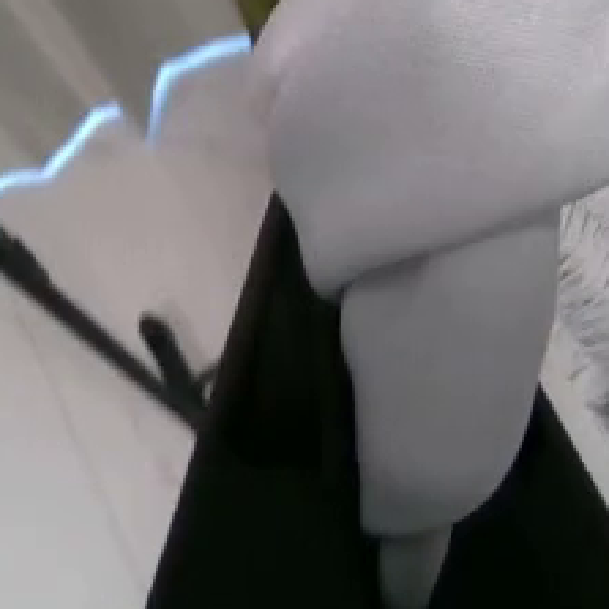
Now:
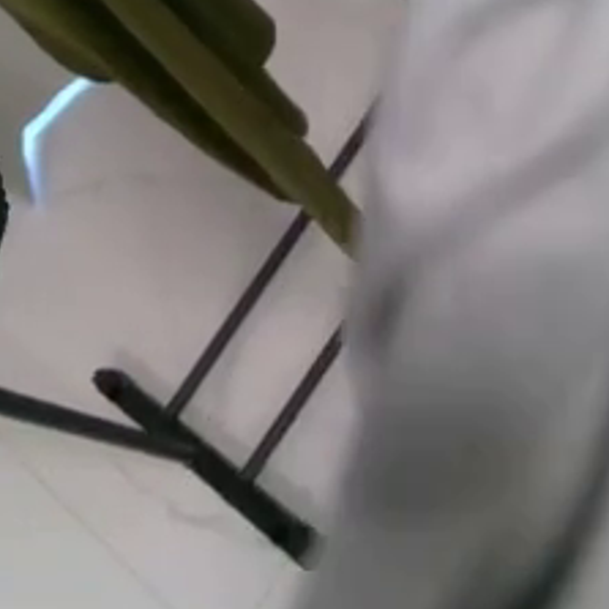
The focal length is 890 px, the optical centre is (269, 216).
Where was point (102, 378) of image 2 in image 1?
[146, 322]
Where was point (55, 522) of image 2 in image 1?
[54, 434]
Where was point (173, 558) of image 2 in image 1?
[148, 512]
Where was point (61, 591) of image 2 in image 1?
[35, 496]
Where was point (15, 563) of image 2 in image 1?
[3, 454]
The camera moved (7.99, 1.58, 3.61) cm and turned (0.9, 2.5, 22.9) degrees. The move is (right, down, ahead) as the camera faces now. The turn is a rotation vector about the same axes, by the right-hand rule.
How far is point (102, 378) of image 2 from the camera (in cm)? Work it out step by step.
Match in image 1: (146, 322)
Lens distortion: small
Corrected for the turn = (146, 322) rotated by (-0.9, -2.5, -22.9) degrees = (161, 384)
Disparity in x = 161 - 102 = 59 px
Pixels from centre = 161 - 269 = -108 px
Depth = (focal length · move right - pixels from centre · move ahead) / disparity = (890 · 7.99 - (-108) · 3.61) / 59 = (7111.1 - (-389.88)) / 59 = 7500.98 / 59 = 127.1 cm
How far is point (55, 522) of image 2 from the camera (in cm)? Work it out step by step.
Match in image 1: (54, 434)
Lens distortion: small
Corrected for the turn = (54, 434) rotated by (-0.9, -2.5, -22.9) degrees = (119, 526)
Disparity in x = 119 - 55 = 64 px
Pixels from centre = 119 - 269 = -150 px
Depth = (focal length · move right - pixels from centre · move ahead) / disparity = (890 · 7.99 - (-150) · 3.61) / 64 = (7111.1 - (-541.5)) / 64 = 7652.6 / 64 = 119.6 cm
